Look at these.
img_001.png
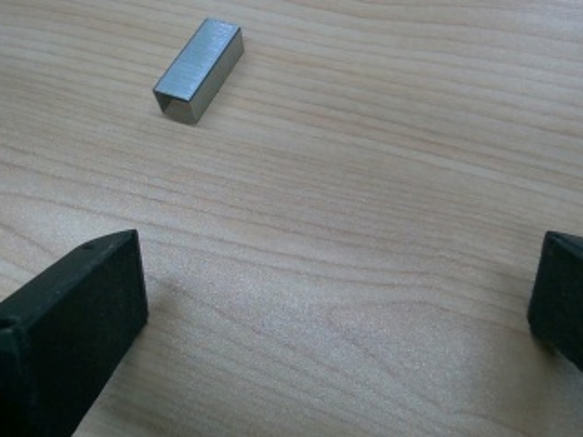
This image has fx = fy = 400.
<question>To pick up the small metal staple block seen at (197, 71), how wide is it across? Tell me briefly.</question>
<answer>I'd estimate 1.5 cm.</answer>
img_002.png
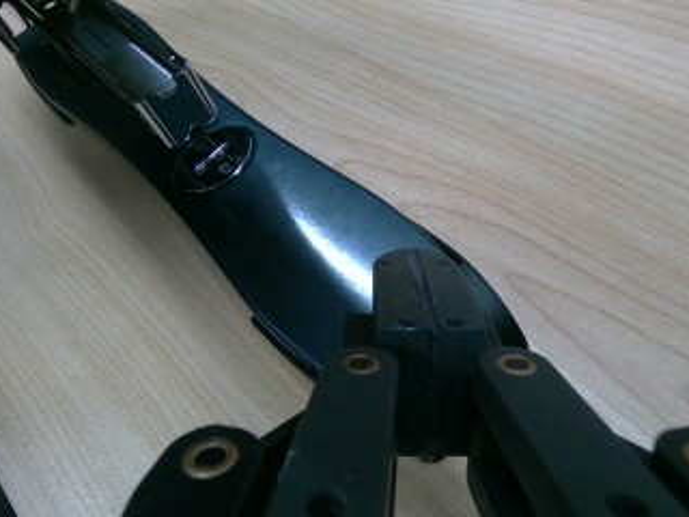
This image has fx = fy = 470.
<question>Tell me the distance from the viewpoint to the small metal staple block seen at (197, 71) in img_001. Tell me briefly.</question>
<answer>That's 11.9 cm.</answer>
